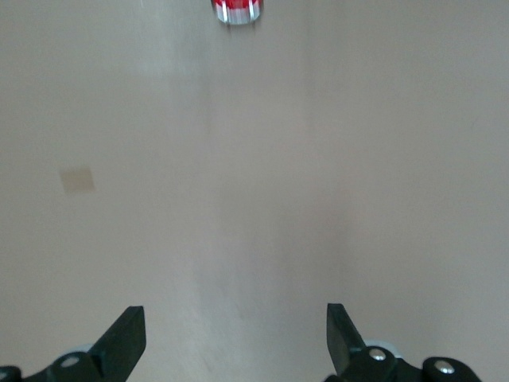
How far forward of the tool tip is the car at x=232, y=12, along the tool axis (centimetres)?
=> 14.6 cm
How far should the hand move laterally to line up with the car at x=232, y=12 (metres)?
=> 0.013 m to the left
